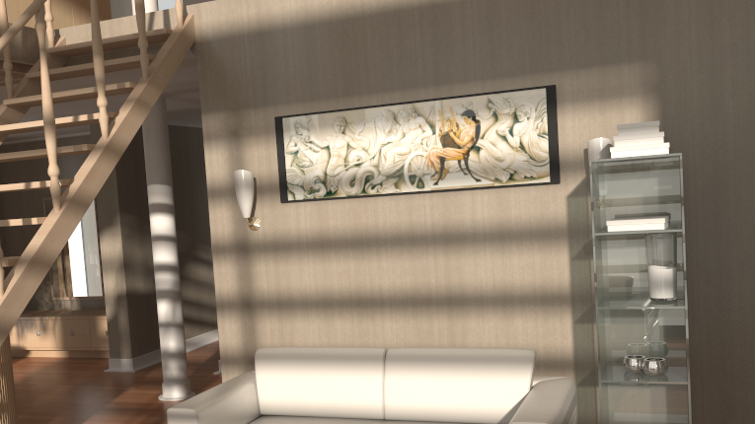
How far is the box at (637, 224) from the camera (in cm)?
382.1
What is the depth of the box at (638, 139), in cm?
379.4
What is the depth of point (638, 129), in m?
3.77
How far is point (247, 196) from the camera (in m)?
4.97
